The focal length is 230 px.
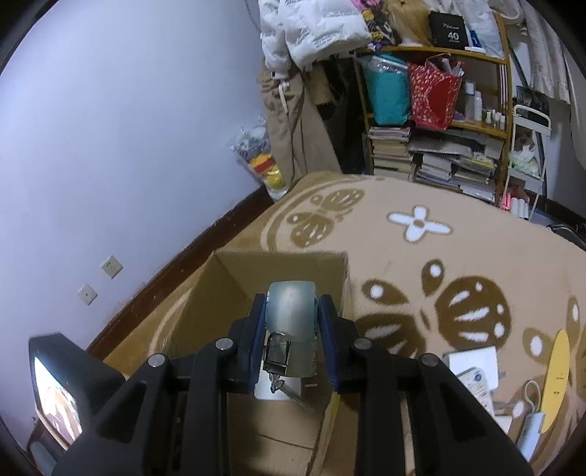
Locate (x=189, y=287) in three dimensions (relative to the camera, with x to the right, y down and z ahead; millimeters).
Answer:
(-191, 83, 387)

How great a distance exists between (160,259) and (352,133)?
3.861 ft

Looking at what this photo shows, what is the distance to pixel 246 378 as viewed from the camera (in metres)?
0.063

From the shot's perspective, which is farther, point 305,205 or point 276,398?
point 305,205

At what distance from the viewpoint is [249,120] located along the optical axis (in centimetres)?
110.5

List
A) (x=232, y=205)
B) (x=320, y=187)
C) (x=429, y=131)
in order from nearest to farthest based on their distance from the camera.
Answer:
(x=320, y=187)
(x=429, y=131)
(x=232, y=205)

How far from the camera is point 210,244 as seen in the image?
1189 millimetres

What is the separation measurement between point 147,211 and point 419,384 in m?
1.123

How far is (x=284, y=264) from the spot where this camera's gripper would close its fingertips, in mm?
91

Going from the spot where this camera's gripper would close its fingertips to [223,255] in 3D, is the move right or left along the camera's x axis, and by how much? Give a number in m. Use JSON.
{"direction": "left", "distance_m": 0.073}

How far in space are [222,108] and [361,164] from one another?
30.85 inches

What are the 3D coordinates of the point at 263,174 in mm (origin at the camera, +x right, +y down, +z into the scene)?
(-149, -356, 1128)

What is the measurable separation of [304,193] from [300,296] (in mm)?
434

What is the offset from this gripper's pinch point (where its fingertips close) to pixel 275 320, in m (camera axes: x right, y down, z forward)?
(-0.009, 0.002, -0.022)

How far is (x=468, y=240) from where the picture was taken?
0.276 metres

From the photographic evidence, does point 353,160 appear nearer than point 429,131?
No

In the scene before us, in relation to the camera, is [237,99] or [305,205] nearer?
[305,205]

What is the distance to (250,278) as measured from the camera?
0.831 ft

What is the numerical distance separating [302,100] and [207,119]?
0.473 meters

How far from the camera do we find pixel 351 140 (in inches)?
41.65

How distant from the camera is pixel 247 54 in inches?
35.87

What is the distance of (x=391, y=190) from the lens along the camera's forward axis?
16.80 inches

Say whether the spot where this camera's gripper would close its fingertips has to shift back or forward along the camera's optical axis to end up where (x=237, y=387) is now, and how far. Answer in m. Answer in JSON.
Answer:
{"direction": "back", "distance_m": 0.066}

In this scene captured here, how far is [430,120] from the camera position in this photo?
25.72 inches

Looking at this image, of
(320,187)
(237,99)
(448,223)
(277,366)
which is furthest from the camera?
(237,99)

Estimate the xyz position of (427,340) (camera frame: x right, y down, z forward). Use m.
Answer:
(0.154, 0.110, 0.206)

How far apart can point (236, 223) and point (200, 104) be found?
696 mm
